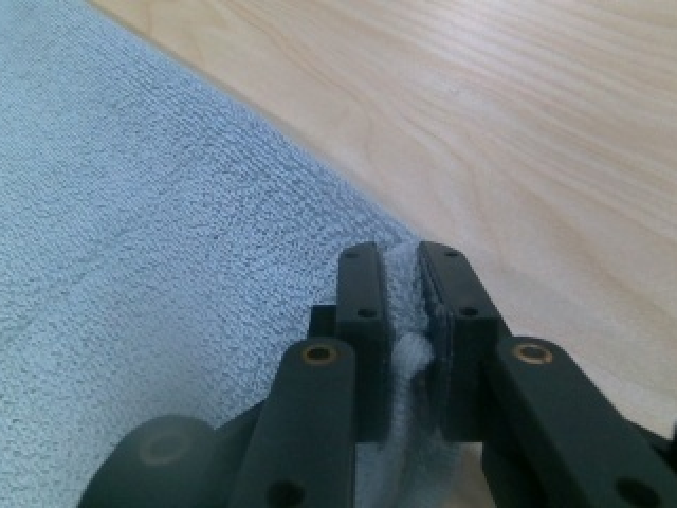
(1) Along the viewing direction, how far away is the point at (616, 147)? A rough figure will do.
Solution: About 13 centimetres
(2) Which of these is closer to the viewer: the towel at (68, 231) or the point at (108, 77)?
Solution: The towel at (68, 231)
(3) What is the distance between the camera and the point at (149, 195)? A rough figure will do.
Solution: About 15 centimetres
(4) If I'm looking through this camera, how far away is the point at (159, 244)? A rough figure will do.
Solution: About 13 centimetres
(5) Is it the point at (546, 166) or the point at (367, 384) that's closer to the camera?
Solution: The point at (367, 384)
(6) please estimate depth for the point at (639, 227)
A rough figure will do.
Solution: About 12 centimetres
